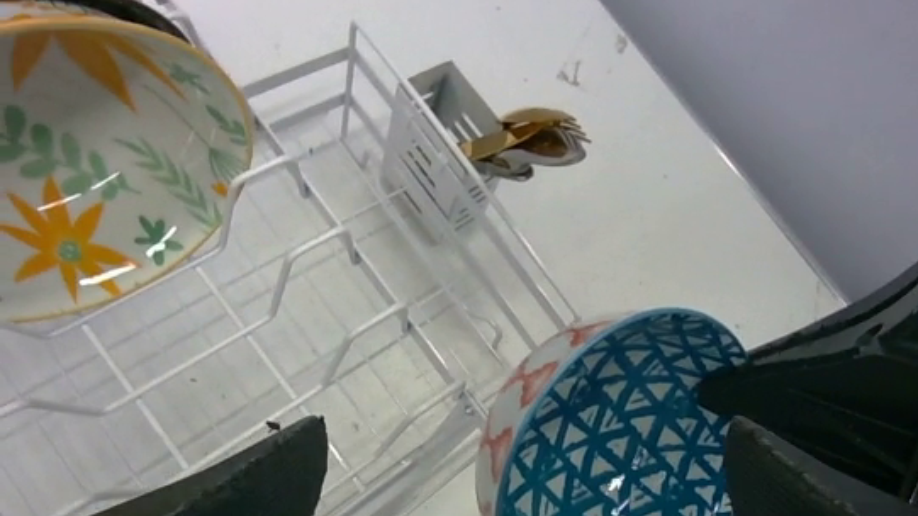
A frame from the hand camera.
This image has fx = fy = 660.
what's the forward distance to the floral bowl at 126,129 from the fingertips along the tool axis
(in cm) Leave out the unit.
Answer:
15.1
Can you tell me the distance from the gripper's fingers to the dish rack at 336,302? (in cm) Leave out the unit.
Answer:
40.4
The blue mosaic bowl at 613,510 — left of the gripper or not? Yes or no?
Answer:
No.
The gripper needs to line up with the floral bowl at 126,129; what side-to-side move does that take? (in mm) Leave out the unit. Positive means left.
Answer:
154
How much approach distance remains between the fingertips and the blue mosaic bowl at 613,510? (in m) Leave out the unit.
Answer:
0.050
